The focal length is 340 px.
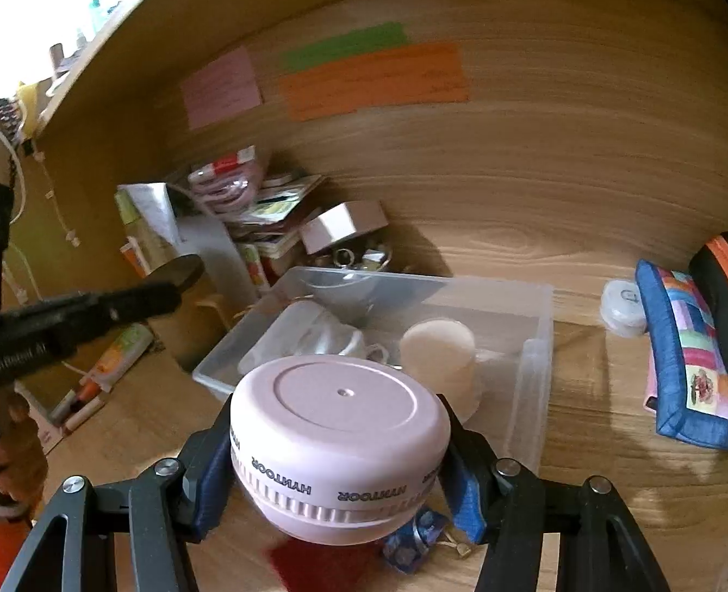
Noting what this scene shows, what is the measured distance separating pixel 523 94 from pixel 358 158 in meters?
0.195

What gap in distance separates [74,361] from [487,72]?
613mm

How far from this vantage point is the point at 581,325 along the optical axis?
0.980 feet

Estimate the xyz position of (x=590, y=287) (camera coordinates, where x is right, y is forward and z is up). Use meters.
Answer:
(0.259, 0.320, 0.015)

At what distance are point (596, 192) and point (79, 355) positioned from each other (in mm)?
669

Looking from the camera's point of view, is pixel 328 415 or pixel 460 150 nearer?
pixel 328 415

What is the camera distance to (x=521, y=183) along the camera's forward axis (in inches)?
11.75

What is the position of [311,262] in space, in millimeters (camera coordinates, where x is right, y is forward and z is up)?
(-60, 382, 39)

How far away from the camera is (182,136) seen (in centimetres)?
43.0

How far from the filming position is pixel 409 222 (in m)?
0.384

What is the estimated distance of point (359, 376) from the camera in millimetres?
98

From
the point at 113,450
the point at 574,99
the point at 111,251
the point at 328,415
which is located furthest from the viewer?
the point at 111,251

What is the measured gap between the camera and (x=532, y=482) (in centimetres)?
6.6

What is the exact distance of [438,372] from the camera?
0.681ft

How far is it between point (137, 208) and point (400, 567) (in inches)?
18.19

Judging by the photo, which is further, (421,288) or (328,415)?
(421,288)

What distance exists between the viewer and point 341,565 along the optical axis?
0.146m

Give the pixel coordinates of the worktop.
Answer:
[596,446]
